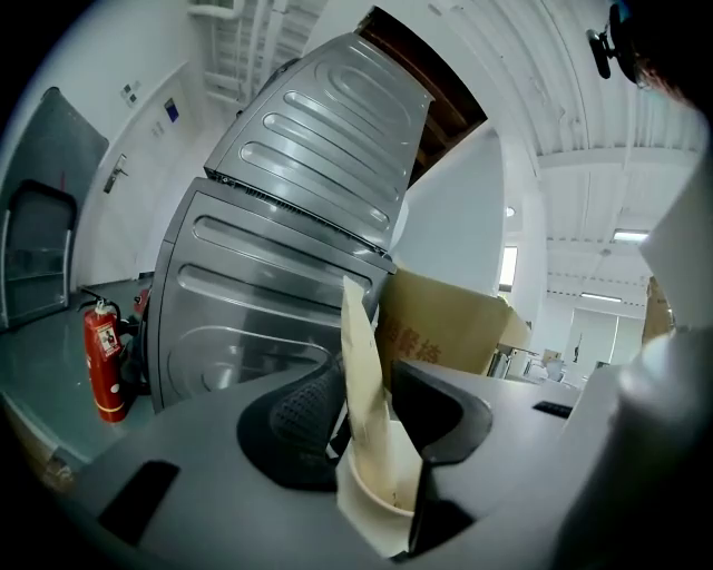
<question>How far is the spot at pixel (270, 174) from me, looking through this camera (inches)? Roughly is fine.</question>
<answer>about 11 inches</answer>
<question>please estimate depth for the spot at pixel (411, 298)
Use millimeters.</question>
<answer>about 585 millimeters</answer>
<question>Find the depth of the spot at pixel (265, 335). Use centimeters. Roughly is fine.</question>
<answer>about 32 centimeters</answer>
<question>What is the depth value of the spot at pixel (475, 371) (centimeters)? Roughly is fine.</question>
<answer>about 36 centimeters</answer>
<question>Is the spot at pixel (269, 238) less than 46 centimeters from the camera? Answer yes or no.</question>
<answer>yes</answer>
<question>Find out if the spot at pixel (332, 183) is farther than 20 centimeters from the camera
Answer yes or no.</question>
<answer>yes</answer>
